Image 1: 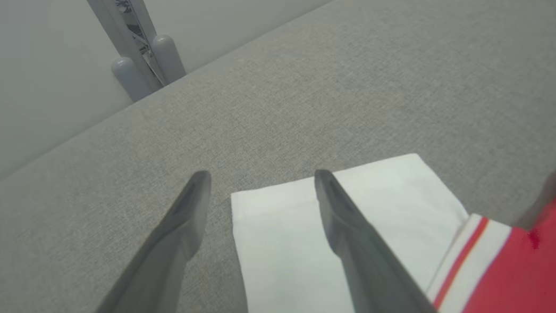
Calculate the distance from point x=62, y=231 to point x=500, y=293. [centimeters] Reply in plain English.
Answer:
24.0 centimeters or so.
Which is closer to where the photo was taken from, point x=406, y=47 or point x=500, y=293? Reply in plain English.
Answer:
Point x=500, y=293 is in front.
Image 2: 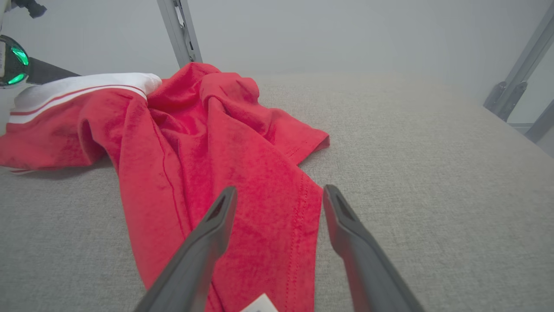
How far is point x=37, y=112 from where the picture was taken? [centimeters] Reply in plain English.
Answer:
About 16.9 centimeters from the camera.
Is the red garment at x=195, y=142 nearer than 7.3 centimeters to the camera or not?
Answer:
no
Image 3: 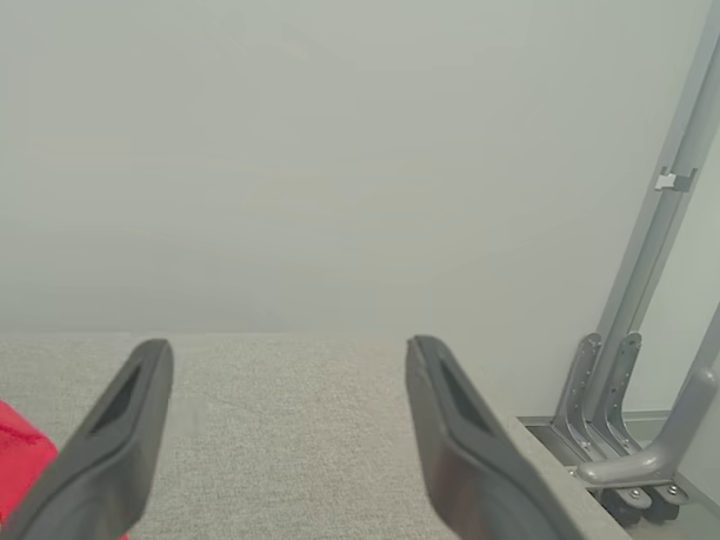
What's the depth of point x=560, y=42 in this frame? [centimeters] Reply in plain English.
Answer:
72.0 centimeters, roughly.
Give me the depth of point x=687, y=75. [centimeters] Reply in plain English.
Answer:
78.2 centimeters from the camera.
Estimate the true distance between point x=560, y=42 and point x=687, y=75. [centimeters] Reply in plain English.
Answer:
The distance is about 18.5 centimeters.
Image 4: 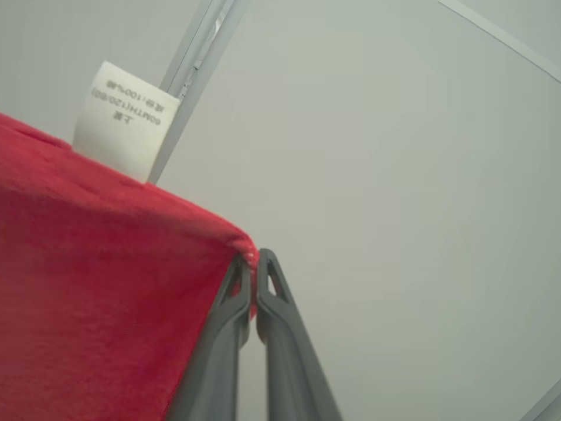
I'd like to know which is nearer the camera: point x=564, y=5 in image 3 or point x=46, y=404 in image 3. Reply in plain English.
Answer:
Point x=46, y=404 in image 3 is closest.
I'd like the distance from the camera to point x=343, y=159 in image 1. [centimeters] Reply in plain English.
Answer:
I'd estimate 17.0 centimeters.
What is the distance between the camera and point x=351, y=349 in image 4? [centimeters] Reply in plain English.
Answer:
Around 55.8 centimeters.
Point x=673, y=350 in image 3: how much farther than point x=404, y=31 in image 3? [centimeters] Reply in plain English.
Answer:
Something like 20.2 centimeters.
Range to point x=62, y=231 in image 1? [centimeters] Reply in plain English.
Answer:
About 14.7 centimeters.
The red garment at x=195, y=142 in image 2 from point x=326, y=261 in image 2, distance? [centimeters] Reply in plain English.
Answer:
Somewhere around 13.7 centimeters.
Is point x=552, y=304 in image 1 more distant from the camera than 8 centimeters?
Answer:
yes
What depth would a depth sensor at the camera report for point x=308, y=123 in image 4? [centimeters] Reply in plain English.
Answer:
It's roughly 55.3 centimeters from the lens.
